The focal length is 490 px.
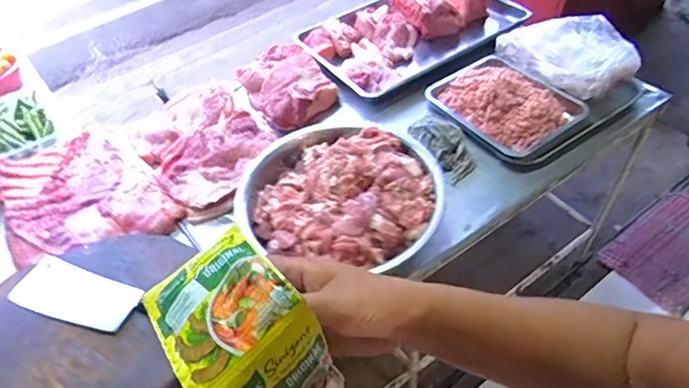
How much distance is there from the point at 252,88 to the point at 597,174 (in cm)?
143.7

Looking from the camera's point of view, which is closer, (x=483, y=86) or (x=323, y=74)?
(x=483, y=86)

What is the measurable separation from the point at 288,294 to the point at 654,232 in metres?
1.80

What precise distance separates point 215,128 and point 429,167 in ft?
1.73

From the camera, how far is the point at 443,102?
1.15m

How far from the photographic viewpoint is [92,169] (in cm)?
108.2

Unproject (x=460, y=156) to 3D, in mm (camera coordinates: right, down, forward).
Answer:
(252, -81, 1061)

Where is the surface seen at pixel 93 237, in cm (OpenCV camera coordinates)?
(-48.6, 8.5, 94.9)

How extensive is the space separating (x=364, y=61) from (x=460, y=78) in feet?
0.94

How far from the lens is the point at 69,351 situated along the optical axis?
0.73 m

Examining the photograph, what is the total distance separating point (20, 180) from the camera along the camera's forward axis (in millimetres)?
1067

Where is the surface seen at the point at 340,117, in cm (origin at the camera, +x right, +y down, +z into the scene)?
(-0.9, -19.9, 126.6)

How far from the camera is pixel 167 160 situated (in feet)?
3.58

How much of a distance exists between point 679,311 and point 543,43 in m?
0.99

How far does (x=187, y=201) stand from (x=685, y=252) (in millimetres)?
1616

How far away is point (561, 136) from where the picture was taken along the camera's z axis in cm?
106.5

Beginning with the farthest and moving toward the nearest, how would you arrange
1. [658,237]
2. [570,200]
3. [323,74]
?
1. [570,200]
2. [658,237]
3. [323,74]

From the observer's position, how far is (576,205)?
190.5 cm

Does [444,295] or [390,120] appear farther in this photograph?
[390,120]

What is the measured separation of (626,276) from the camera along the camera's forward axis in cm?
160.5

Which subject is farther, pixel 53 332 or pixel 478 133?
pixel 478 133

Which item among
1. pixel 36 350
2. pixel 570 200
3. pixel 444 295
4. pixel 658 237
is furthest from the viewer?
pixel 570 200

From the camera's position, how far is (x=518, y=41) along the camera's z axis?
47.91 inches
